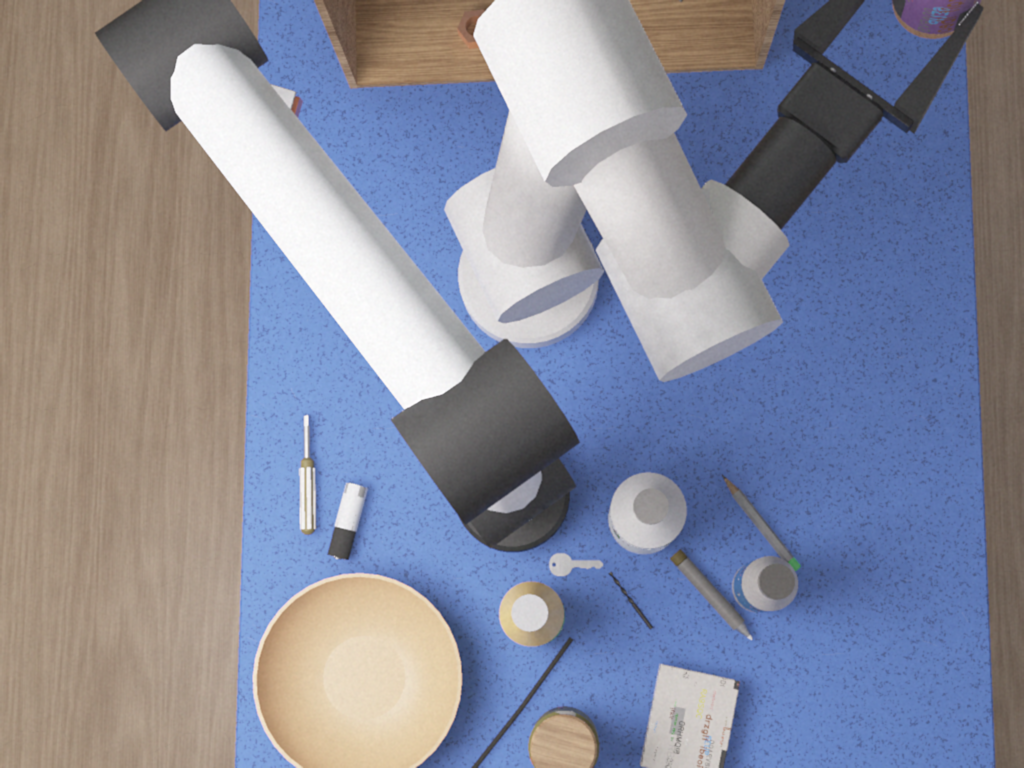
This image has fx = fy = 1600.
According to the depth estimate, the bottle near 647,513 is 1.35 metres from the camera.
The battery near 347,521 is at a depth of 1.49 metres.
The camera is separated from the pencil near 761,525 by 1.49 metres.
